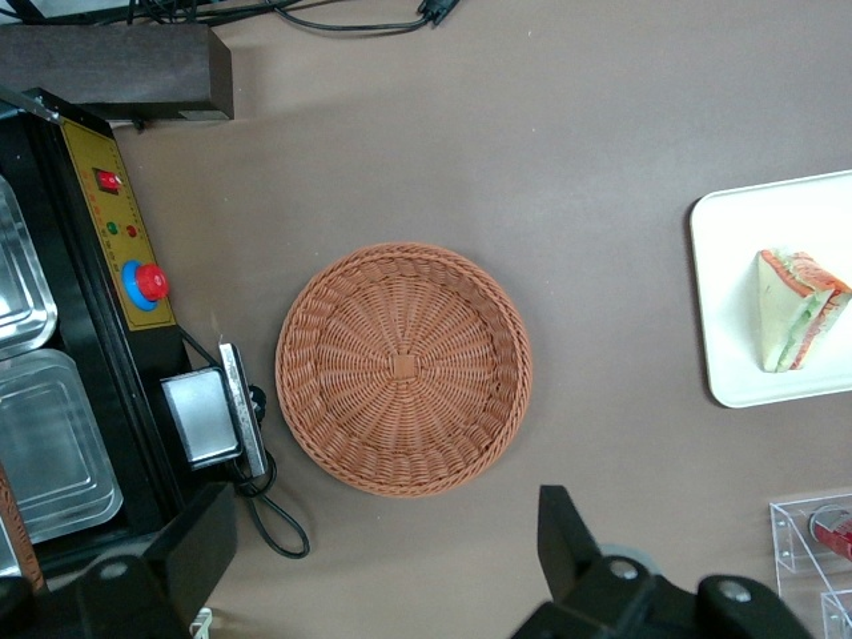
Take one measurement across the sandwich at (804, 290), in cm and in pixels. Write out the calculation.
Actual size ≈ 12.1 cm
Opposite edges: (803, 252), (807, 354)
Size in pixels = √((807 − 803)² + (354 − 252)²) = 102 px
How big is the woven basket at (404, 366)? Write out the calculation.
Actual size ≈ 28.9 cm
Opposite edges: (276, 370), (530, 370)
Size in pixels = 530 − 276 = 254 px
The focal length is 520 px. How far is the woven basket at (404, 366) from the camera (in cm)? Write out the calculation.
Distance from the camera = focal length × actual size / size in pixels = 520 × 28.9 / 254 = 59.2 cm
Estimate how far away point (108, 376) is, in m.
0.518
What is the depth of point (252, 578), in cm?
66.9
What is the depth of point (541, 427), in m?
0.647
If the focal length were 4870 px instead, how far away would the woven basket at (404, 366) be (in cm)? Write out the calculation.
Distance from the camera = focal length × actual size / size in pixels = 4870 × 28.9 / 254 = 554.1 cm
